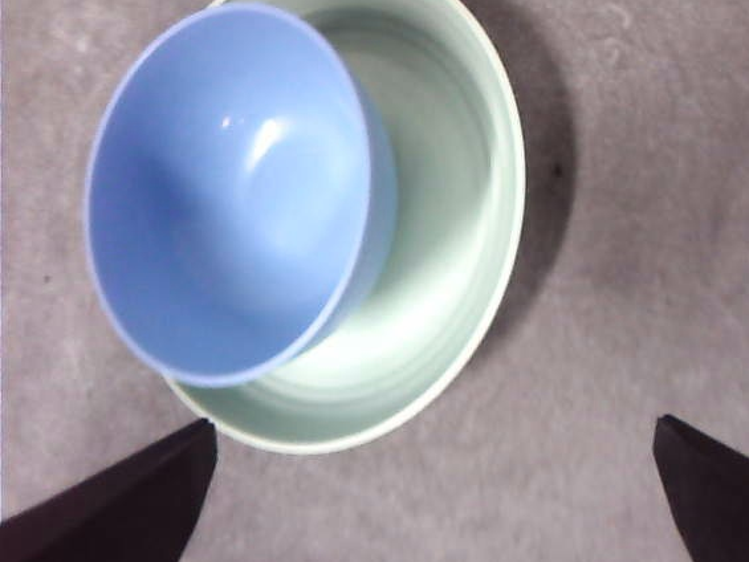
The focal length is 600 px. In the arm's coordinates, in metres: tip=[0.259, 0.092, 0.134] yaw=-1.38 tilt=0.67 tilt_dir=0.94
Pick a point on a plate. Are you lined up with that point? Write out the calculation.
Plate: pixel (446, 241)
Where the gripper would land if lowered vertically: (576, 402)
Gap right in the picture ≈ -0.049 m
Gap up in the picture ≈ 0.061 m
Picture right, in the arm's axes = (cos(yaw), sin(yaw)) = (cos(-1.38), sin(-1.38)) = (0.190, -0.982)
Picture up, in the arm's axes = (-sin(yaw), cos(yaw)) = (0.982, 0.190)
Move = gap right * picture right + gap up * picture up = -0.049 * (0.190, -0.982) + 0.061 * (0.982, 0.190) = (0.051, 0.060) m
New position = tip + move = (0.259, 0.092) + (0.051, 0.060) = (0.310, 0.152) m
Length of the move = sqrt(0.051^2 + 0.060^2) = 0.079 m
Lined up (within 0.02 m)? 0.079 >= 0.02, so no
